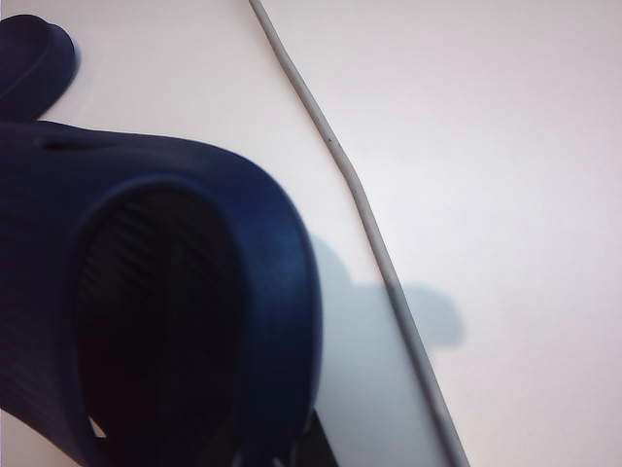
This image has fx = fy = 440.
The distance from the camera to the spot at (70, 25) is 371 millimeters.
The 3D distance between the spot at (343, 145) and the spot at (199, 125) comes to 101 millimeters.
Out of the spot at (306, 127) and the spot at (426, 413), closest to the camera is the spot at (426, 413).
The range from the camera to the spot at (335, 219) is 246 millimeters.
Between the spot at (343, 145) and the spot at (183, 34), the greater distance from the camera belongs to the spot at (183, 34).
